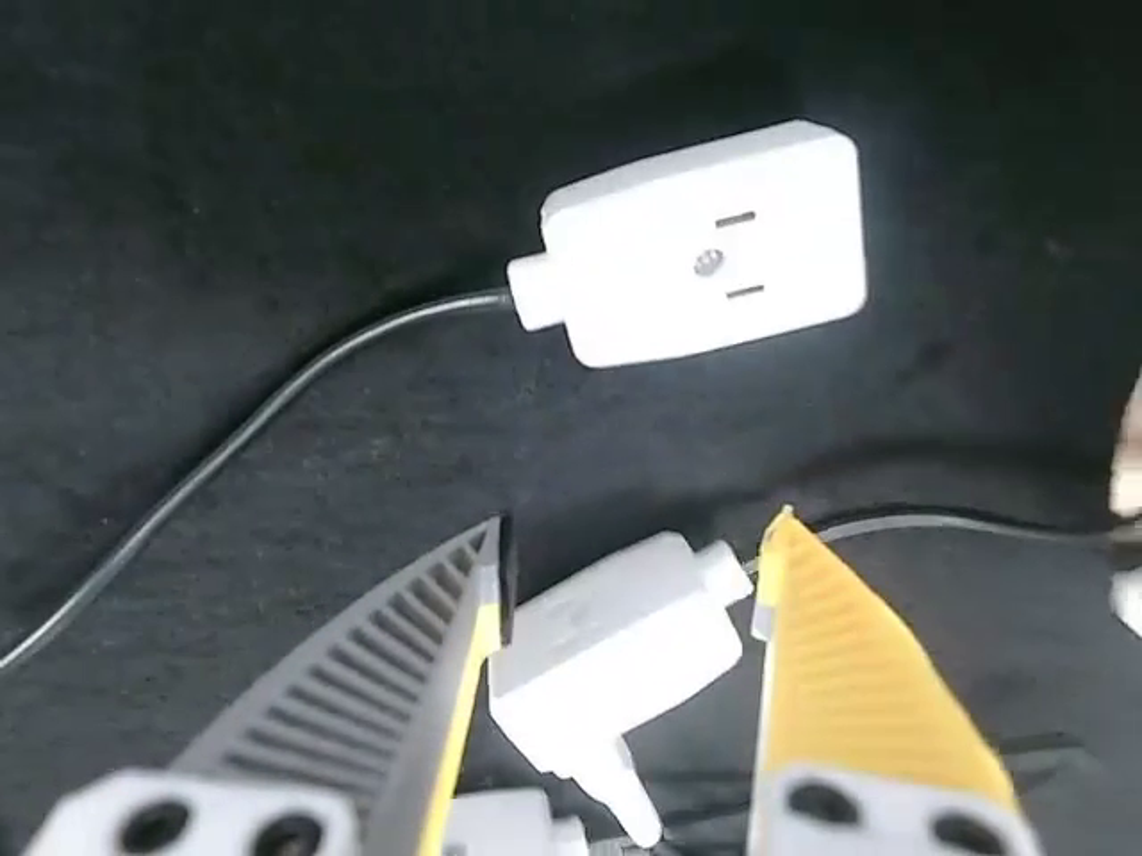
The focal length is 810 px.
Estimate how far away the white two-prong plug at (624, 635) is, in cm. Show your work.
Physical size ~ 5.9 cm
Edges: (560, 779), (671, 533)
Size in pixels = sqrt((671 - 560)**2 + (779 - 533)**2) = 270 px
Distance from the camera = focal length * physical size / size in pixels = 810 * 5.9 / 270 = 17.7 cm
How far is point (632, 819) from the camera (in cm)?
19.3
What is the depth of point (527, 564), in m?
0.178
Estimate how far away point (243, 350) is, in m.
0.153
